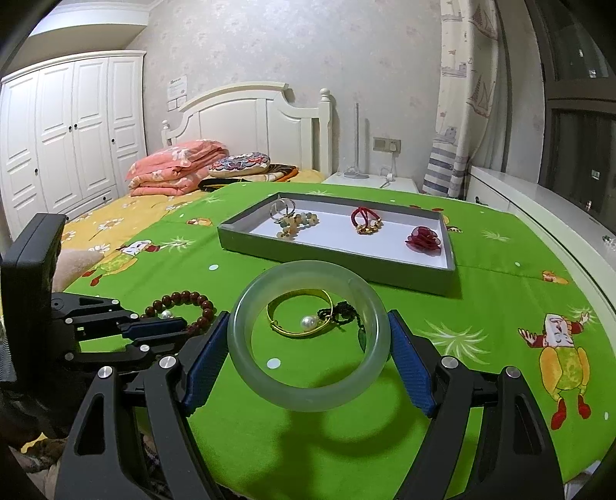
Quick one: depth of the grey tray at x=385, y=272? A rough figure will do. Write numbers in words. twenty-three centimetres
Is it the spot at x=473, y=289 or the spot at x=263, y=420 that's farther from the camera? the spot at x=473, y=289
Along the viewing direction, how far away is the spot at x=511, y=277? A rough figure will do. Write numbers in words. twenty-three centimetres
Depth to the spot at x=188, y=299, please. A rough figure will do. Write numbers in words. twenty-two centimetres
The spot at x=146, y=389 vs the spot at x=176, y=84: is the first one nearer the camera? Yes or no? yes
From where this photo was taken, how far away is the spot at x=370, y=98? A rough figure will do. Write numbers in words. one hundred eighteen centimetres
Any idea how far the grey tray at x=385, y=272 is from the spot at x=188, y=299? A rough figure will do. Write numbers in words. twenty-one centimetres
